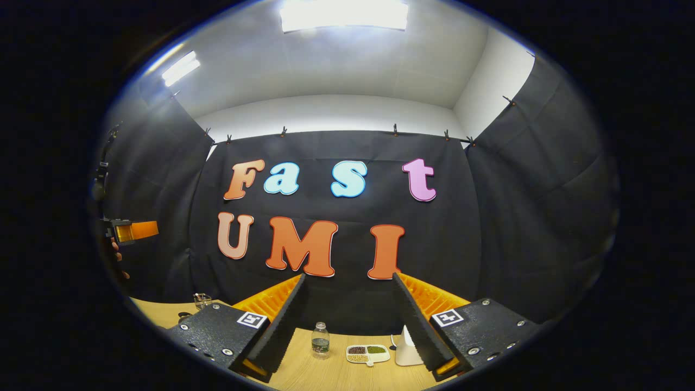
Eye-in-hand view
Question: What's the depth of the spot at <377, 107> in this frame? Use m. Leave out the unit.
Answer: 2.102

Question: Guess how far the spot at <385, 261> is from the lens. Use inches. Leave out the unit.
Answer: 28.0

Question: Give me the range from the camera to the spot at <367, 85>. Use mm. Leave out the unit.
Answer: 2051

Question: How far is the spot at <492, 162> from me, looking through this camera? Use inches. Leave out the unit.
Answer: 28.4

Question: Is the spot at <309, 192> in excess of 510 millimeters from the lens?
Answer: yes

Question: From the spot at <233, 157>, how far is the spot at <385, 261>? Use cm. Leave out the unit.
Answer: 121.0

